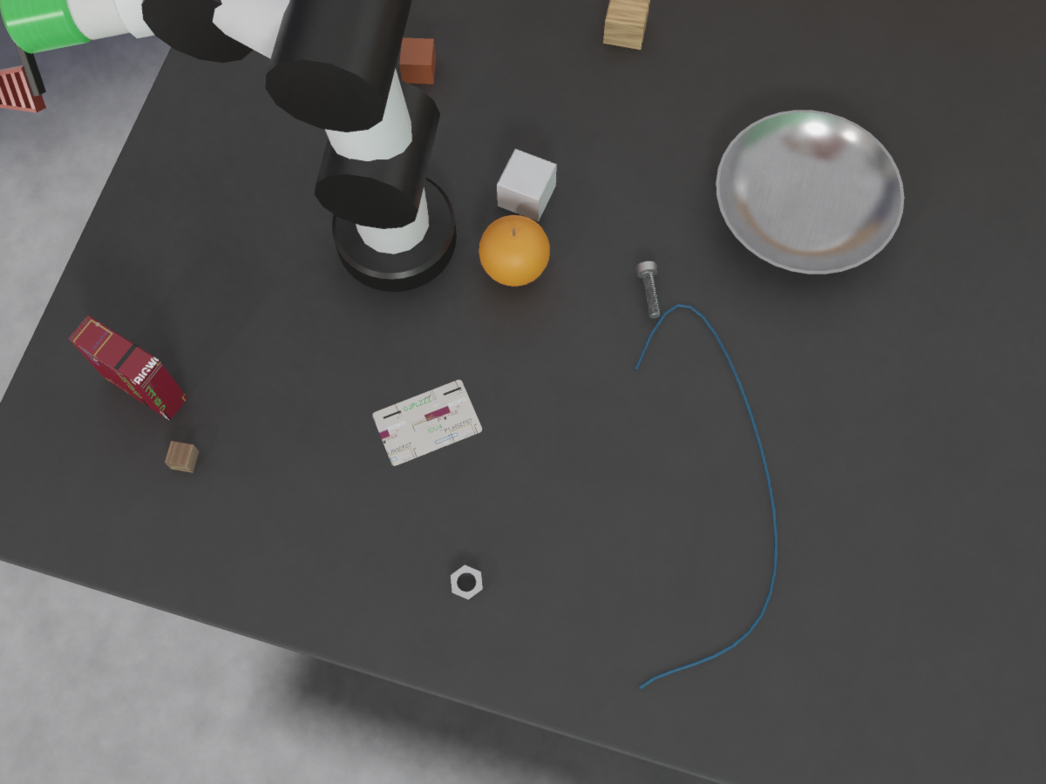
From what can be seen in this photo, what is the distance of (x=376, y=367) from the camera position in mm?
1110

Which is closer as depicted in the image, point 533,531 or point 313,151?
point 533,531

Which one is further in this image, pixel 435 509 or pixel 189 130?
pixel 189 130

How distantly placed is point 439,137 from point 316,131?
12.1 centimetres

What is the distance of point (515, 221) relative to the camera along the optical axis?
43.21 inches

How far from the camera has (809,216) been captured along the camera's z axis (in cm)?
115.7

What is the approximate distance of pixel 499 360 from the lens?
1.11 metres

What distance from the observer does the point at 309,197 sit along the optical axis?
3.846 ft

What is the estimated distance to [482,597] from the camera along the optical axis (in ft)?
3.40

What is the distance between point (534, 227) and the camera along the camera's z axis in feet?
3.61

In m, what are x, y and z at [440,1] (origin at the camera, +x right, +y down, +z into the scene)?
(-0.084, -0.400, 1.252)

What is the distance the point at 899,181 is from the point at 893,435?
24.2 cm

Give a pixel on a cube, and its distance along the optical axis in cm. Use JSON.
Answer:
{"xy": [181, 456], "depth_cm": 106.0}

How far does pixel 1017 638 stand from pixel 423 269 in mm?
602

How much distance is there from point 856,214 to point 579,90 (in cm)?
29.7

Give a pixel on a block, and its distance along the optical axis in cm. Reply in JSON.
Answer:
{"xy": [526, 185], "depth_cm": 112.7}

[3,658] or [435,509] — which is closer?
[435,509]

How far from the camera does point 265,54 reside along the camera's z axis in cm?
90.6

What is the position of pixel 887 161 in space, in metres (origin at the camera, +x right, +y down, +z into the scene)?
(0.343, -0.217, 1.148)
